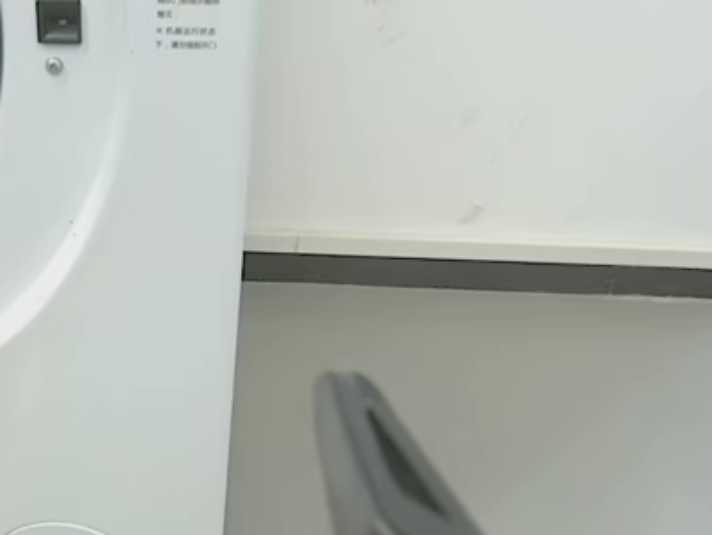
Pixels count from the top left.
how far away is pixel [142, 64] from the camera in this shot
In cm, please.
42.3 centimetres
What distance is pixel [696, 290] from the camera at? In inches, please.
49.6 inches
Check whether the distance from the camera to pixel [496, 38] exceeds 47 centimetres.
yes
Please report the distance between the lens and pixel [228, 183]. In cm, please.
46.0 centimetres
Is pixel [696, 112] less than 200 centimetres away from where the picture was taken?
yes
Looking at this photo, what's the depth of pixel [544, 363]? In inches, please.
43.1 inches
